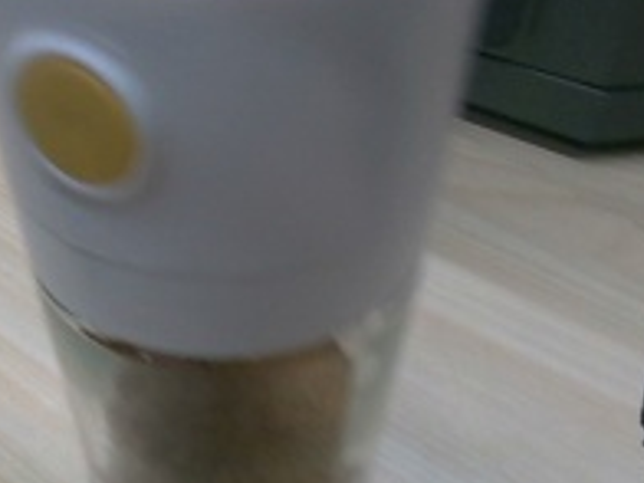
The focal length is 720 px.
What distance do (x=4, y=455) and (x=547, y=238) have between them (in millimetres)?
99

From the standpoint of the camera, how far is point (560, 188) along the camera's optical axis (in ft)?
0.49

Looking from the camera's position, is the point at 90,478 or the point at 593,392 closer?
the point at 90,478

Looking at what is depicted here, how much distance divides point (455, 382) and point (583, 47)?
0.07 metres

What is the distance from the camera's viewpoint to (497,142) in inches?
6.33

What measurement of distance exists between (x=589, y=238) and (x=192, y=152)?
0.11 m

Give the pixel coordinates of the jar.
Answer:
(241,261)

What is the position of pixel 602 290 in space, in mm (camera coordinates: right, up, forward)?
(46, -8, 126)

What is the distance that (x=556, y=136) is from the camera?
6.45 inches

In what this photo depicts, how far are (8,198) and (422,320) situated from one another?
0.259 ft

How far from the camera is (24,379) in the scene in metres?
0.10

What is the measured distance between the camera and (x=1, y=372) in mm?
99

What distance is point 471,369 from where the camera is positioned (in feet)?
0.36

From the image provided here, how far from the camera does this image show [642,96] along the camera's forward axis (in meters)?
0.15

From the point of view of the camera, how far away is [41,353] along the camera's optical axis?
0.10 meters

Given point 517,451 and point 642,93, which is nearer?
point 517,451

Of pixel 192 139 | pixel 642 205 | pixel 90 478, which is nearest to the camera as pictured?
pixel 192 139

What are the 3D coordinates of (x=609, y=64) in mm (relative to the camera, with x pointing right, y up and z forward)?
(53, 33, 141)
